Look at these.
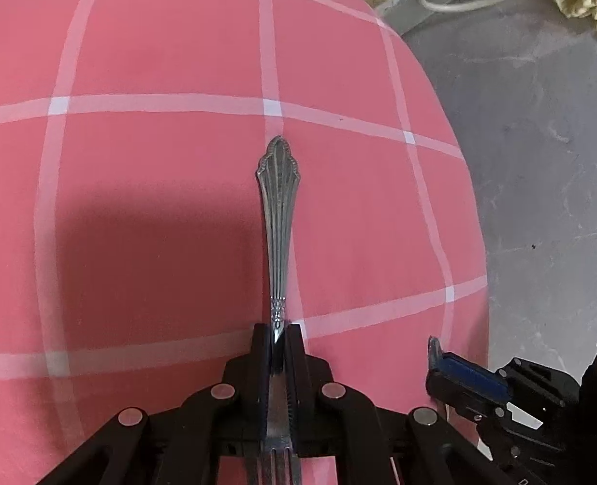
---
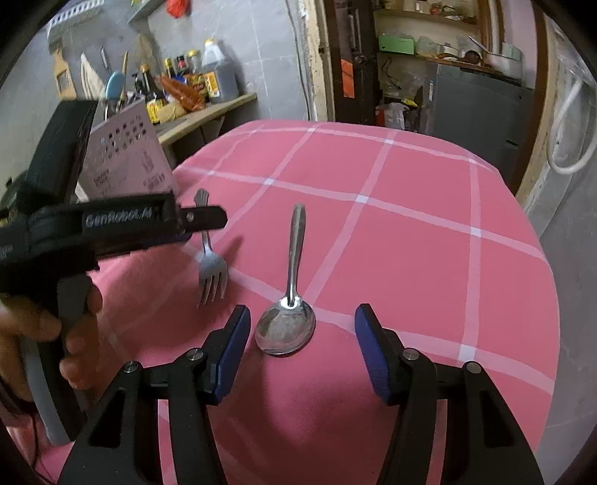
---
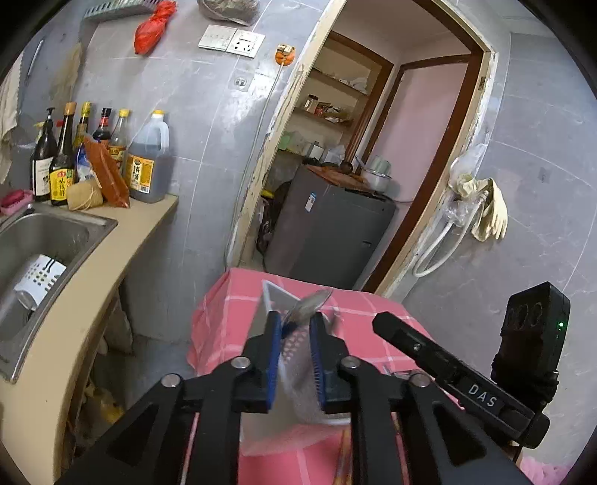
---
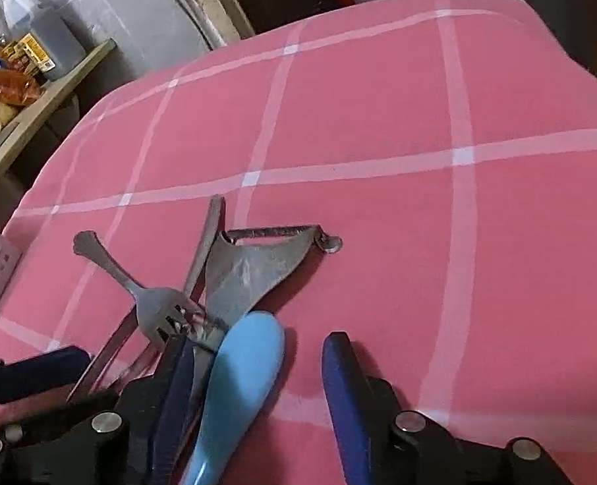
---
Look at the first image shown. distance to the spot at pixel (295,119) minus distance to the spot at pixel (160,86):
0.033 m
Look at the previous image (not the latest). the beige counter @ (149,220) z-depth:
0.462 m
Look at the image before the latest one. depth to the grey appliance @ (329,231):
1.217 m
